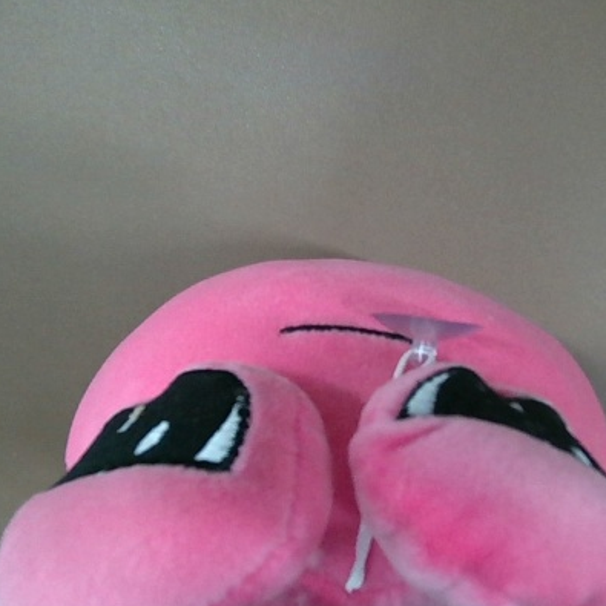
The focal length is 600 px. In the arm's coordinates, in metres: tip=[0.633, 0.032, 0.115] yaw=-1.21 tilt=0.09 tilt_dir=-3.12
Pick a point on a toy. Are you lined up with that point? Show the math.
Toy: pixel (309, 497)
Spot straight below the gripper: (349, 571)
Error right in the image ~ -0.004 m
Error up in the image ~ 0.041 m
Image right, in the arm's axes = (cos(yaw), sin(yaw)) = (cos(-1.21), sin(-1.21)) = (0.353, -0.936)
Image up, in the arm's axes = (-sin(yaw), cos(yaw)) = (0.936, 0.353)
Move = error right * image right + error up * image up = -0.004 * (0.353, -0.936) + 0.041 * (0.936, 0.353) = (0.037, 0.018) m
Target = tip + move = (0.633, 0.032) + (0.037, 0.018) = (0.670, 0.050) m
Length of the move = sqrt(0.037**2 + 0.018**2) = 0.041 m
Lined up (within 0.02 m)? 0.041 >= 0.02, so no
